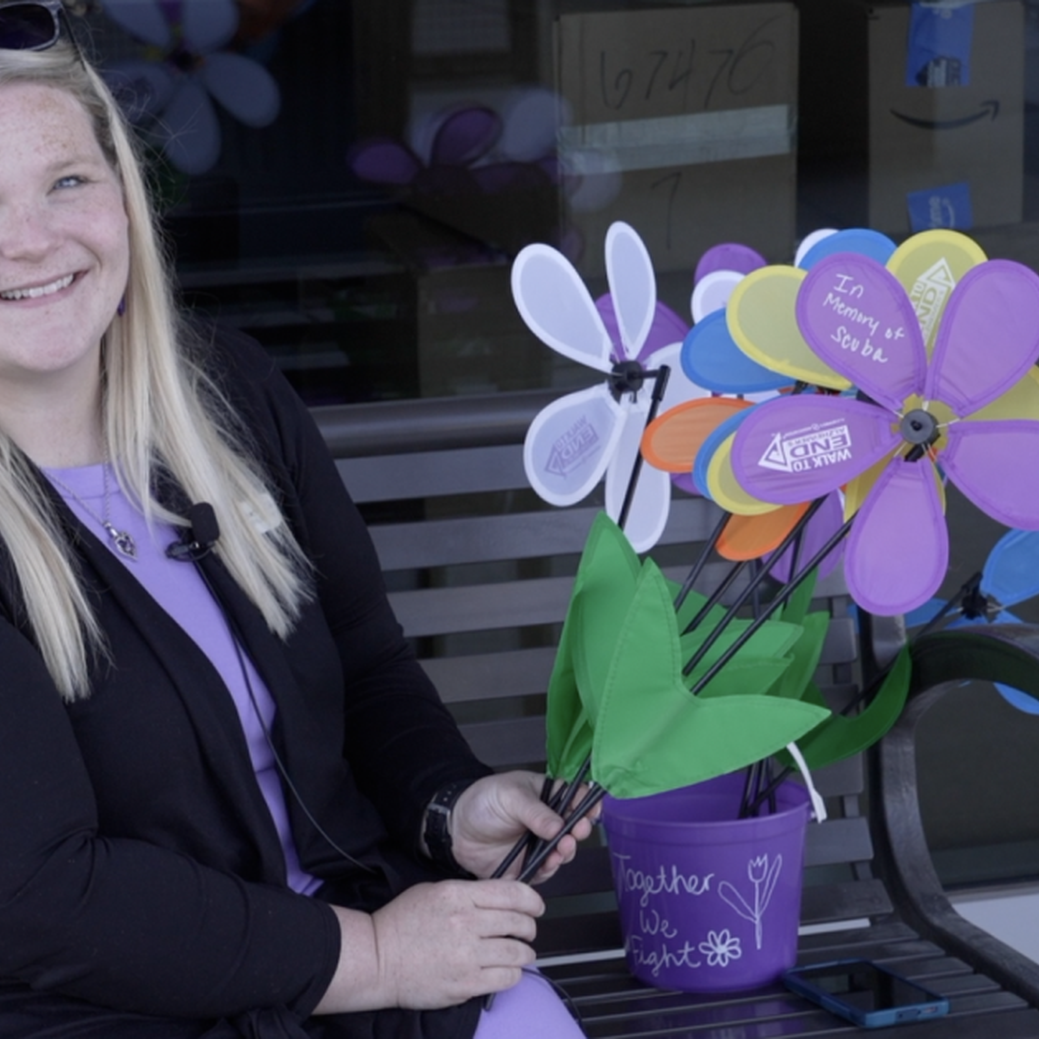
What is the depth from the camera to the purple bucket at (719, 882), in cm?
197.9
